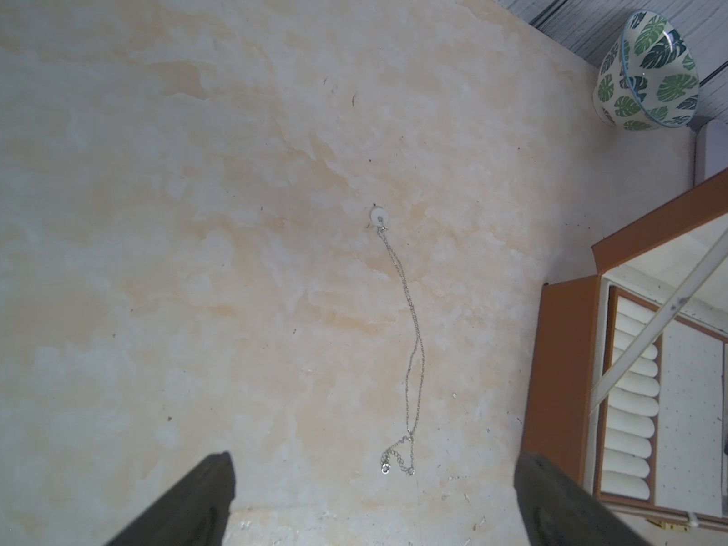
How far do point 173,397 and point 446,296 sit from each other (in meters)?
0.224

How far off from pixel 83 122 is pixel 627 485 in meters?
0.470

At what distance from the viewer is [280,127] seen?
0.256m

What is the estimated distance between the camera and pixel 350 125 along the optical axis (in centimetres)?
27.6

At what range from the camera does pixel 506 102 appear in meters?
0.335

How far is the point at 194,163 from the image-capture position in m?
0.231

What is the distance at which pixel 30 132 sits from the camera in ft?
0.669

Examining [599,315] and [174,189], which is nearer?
[174,189]

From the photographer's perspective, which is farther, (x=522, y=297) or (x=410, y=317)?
(x=522, y=297)

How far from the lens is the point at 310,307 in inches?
9.39

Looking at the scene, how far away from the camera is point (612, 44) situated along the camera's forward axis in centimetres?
36.4

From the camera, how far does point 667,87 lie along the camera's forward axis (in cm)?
36.5

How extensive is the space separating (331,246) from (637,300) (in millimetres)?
258

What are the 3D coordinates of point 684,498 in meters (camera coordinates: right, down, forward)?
(0.272, 0.179, 0.247)

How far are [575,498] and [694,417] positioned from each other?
324 millimetres

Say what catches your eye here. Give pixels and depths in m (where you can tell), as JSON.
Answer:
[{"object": "chain", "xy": [418, 340]}, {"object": "leaf-patterned bowl", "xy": [646, 72], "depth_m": 0.369}, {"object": "brown jewelry box", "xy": [562, 369], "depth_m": 0.257}]

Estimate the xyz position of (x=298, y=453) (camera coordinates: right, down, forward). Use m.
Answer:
(-0.048, 0.125, 0.218)

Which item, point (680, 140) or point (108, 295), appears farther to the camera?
point (680, 140)
